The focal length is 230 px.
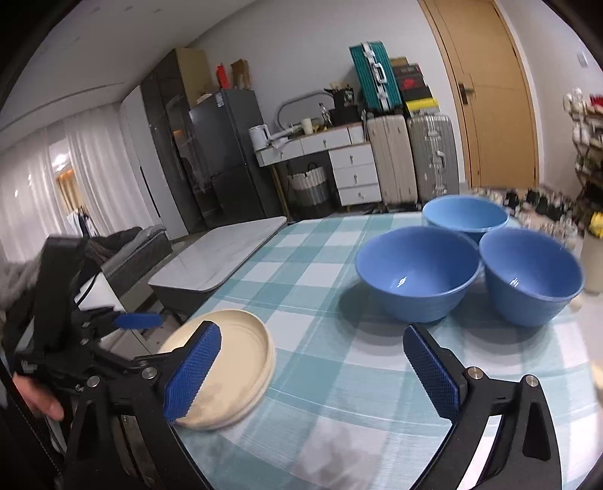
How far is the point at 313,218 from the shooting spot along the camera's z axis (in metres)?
2.031

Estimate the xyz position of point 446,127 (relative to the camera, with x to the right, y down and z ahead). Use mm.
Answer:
(958, -958, 1234)

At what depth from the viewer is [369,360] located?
0.841 feet

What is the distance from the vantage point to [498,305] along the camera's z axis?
0.213m

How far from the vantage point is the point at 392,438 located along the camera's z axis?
6.46 inches

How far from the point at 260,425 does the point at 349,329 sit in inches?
6.86

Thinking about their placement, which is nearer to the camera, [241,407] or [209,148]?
[241,407]

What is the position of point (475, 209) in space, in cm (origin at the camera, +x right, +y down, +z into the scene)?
(32.9, -10.6, 37.4)

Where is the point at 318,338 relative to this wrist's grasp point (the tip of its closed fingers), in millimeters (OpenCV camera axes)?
(8, 70, 182)

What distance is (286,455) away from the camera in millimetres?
173

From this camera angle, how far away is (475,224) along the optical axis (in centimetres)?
37.7

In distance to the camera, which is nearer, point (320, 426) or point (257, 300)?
point (320, 426)

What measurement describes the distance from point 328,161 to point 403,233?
6.582ft

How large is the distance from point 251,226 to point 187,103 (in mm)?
1888

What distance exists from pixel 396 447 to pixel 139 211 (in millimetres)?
3544

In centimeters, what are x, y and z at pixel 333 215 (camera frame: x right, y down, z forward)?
(19.2, -41.0, 201.4)

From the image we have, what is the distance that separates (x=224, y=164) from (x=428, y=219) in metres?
2.111

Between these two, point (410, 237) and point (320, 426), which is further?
point (410, 237)

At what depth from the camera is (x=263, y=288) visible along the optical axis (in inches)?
18.04

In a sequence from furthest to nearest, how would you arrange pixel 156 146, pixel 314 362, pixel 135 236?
pixel 156 146
pixel 135 236
pixel 314 362

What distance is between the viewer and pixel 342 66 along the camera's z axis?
61.35 inches

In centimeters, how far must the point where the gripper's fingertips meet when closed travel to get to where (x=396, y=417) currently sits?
15.6

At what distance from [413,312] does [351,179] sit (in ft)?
5.508

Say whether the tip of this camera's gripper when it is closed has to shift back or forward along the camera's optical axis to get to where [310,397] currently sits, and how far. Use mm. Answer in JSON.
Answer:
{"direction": "forward", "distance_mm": 103}

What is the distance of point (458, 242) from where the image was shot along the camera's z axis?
28.0cm

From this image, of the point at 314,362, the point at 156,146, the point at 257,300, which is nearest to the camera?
the point at 314,362

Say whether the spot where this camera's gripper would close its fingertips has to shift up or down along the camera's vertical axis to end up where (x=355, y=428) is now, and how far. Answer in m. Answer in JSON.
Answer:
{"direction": "down", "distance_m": 0.131}
